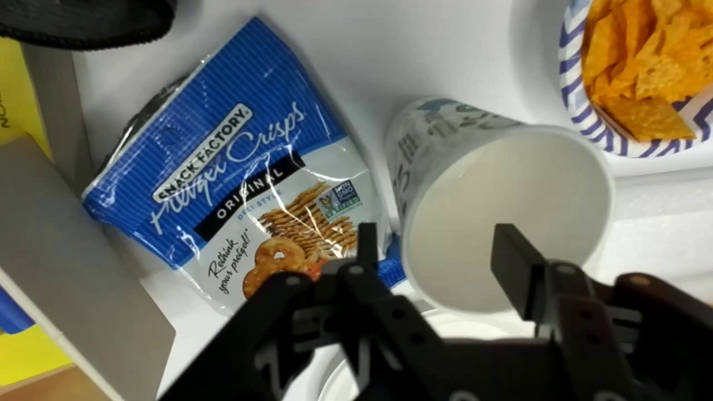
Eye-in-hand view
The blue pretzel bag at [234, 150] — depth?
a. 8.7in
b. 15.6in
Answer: a
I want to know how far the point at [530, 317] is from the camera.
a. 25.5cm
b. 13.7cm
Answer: b
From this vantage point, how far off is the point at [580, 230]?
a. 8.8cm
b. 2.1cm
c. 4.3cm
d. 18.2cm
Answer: d
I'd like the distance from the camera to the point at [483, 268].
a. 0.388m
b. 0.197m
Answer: b
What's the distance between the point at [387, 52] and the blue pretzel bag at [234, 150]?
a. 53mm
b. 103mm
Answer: b
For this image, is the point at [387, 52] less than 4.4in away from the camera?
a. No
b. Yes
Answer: a
